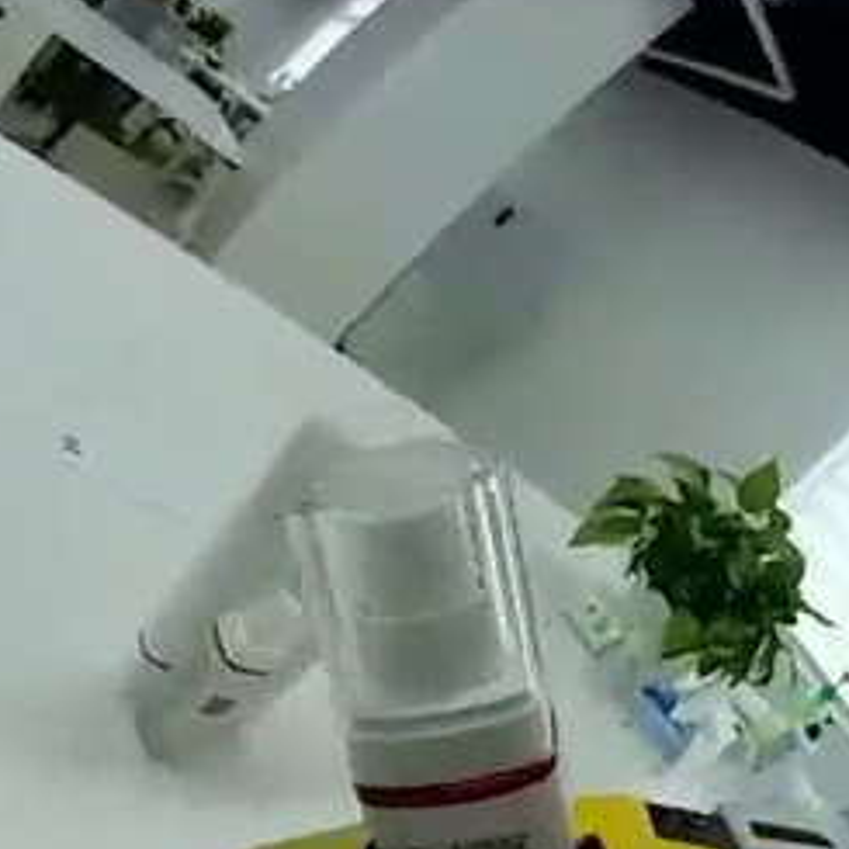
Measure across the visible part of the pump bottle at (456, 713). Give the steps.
True size: about 2.6 cm
Edge pixels: (344, 737), (547, 695)
Size in the image = sqrt((547 - 344)^2 + (737 - 695)^2) = 207 px
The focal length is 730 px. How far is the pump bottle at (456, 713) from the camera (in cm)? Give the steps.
Depth = focal length * true size / size in the image = 730 * 2.6 / 207 = 9.2 cm
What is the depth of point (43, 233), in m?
0.621
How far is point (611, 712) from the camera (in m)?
0.897
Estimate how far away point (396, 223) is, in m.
2.769
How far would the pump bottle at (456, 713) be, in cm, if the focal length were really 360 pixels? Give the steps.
Depth = focal length * true size / size in the image = 360 * 2.6 / 207 = 4.5 cm
